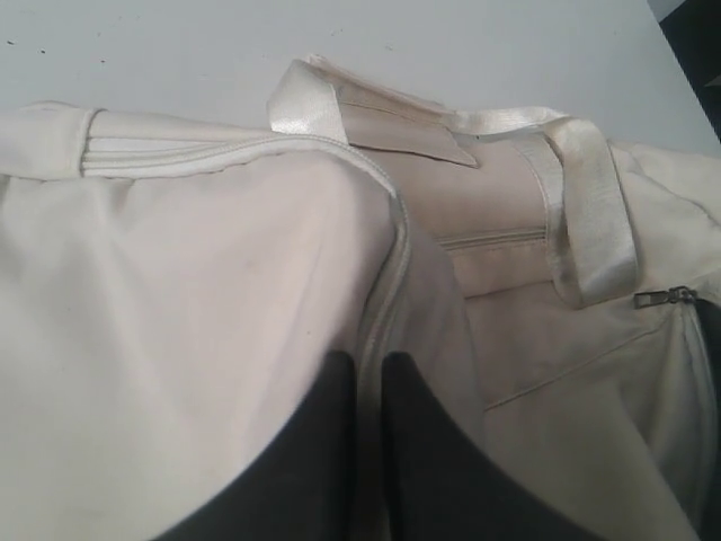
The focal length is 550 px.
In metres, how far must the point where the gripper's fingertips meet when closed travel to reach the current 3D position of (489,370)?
0.238

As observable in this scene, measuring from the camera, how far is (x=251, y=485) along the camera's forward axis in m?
0.071

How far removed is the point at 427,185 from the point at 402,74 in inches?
5.61

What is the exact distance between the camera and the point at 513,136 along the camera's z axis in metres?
0.406

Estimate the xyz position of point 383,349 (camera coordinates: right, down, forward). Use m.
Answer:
(0.006, 0.023, 0.120)

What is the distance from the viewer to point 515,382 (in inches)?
13.47

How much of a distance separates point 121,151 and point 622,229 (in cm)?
31.0

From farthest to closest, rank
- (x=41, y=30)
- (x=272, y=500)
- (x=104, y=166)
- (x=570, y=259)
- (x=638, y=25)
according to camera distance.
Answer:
(x=638, y=25) > (x=570, y=259) > (x=41, y=30) > (x=104, y=166) > (x=272, y=500)

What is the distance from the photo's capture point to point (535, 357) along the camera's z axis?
354 millimetres

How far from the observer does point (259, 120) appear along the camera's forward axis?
347 millimetres

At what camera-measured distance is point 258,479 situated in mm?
72

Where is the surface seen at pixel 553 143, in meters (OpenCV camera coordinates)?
(0.141, -0.073, 0.401)

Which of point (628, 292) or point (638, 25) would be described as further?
point (638, 25)

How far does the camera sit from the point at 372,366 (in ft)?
0.352

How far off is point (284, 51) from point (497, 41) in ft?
0.786

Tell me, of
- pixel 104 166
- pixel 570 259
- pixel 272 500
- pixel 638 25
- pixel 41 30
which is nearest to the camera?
pixel 272 500

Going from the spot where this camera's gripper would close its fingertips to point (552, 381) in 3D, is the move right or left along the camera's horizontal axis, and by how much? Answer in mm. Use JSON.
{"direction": "right", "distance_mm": 119}

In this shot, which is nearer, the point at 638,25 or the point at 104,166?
the point at 104,166

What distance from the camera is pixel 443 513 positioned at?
0.063 metres

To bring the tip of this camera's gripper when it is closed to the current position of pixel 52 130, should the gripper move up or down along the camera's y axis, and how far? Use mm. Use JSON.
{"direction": "up", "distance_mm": 81}

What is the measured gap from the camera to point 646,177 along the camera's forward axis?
389 mm

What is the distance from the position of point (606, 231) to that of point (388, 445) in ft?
1.100

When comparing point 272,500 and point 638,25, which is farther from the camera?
point 638,25

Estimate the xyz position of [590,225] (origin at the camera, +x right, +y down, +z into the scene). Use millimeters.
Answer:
(159, -13, 379)

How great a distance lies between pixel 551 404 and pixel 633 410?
46 millimetres

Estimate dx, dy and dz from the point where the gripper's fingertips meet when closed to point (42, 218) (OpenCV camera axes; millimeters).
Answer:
(-132, -43, 113)

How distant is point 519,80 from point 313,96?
0.308 meters
